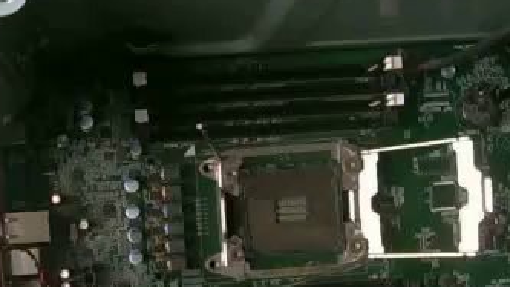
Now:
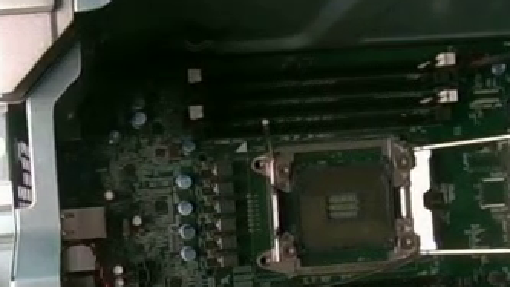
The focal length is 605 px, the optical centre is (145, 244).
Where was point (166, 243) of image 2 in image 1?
[114, 246]
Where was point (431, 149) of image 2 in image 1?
[378, 153]
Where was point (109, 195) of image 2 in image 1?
[55, 199]
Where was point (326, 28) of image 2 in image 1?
[271, 31]
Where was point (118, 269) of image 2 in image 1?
[65, 273]
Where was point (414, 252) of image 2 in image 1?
[363, 256]
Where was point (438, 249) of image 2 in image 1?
[386, 253]
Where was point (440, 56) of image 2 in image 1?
[387, 59]
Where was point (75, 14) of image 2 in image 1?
out of view
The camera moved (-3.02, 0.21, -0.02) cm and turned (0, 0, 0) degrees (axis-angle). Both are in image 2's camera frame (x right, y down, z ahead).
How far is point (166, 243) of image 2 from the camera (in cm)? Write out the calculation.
Match in image 1: (114, 246)
Lens distortion: small
With the camera's turn undone = (114, 246) rotated by (0, 0, 0) degrees = (114, 246)
Parallax in x = 114 - 166 = -52 px
Pixels from centre = 114 - 145 = -31 px
Depth = (focal length * move right - pixels from centre * move ahead) / parallax = (605 * (-3.02) - (-31) * (-0.02)) / (-52) = (-1827.1 - 0.62) / (-52) = -1827.72 / (-52) = 35.1 cm
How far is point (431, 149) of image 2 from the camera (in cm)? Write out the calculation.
Match in image 1: (378, 153)
Lens distortion: small
With the camera's turn undone = (378, 153) rotated by (0, 0, 0) degrees = (378, 153)
Parallax in x = 378 - 431 = -53 px
Pixels from centre = 378 - 145 = 233 px
Depth = (focal length * move right - pixels from centre * move ahead) / parallax = (605 * (-3.02) - 233 * (-0.02)) / (-53) = (-1827.1 - (-4.66)) / (-53) = -1822.44 / (-53) = 34.4 cm
